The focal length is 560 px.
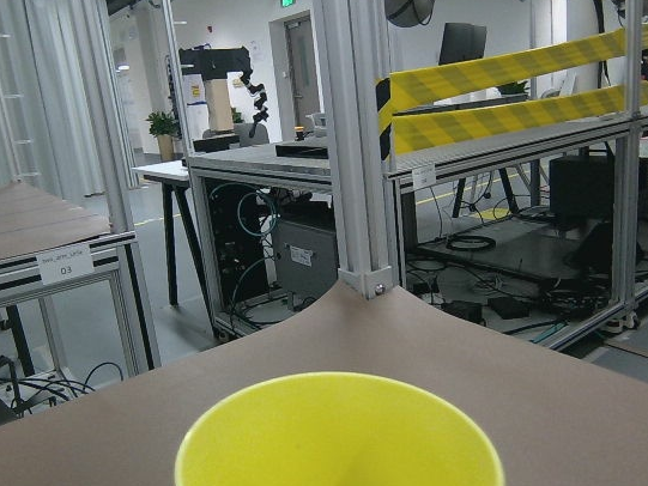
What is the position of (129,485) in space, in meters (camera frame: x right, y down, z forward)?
(-0.096, 0.120, 0.277)

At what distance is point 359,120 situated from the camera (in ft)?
1.386

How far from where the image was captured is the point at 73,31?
2.867 ft

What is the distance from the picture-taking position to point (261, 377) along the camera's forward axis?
0.363 m

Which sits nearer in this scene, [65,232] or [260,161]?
[65,232]

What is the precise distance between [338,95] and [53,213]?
1042 millimetres

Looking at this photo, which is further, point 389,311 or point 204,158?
point 204,158

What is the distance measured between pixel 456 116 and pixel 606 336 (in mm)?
1199

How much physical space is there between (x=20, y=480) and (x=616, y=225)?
2220mm

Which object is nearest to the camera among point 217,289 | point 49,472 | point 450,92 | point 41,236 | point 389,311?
point 49,472

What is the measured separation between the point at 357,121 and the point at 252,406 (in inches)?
10.47

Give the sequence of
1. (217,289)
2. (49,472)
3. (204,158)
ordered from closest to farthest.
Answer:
(49,472) → (204,158) → (217,289)

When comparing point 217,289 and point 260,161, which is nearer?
point 260,161

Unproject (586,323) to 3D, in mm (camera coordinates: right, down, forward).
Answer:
(951, 293, 2026)

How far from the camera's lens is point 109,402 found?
353mm

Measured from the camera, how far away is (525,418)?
0.293m

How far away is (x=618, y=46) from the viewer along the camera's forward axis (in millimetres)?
1930

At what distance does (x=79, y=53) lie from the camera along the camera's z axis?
0.884m

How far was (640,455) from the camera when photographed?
256 mm

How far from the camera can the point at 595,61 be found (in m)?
1.853

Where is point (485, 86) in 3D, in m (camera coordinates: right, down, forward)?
(0.444, -0.429, 1.522)

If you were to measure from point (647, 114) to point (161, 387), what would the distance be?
221.3 centimetres

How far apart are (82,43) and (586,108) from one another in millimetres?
1610
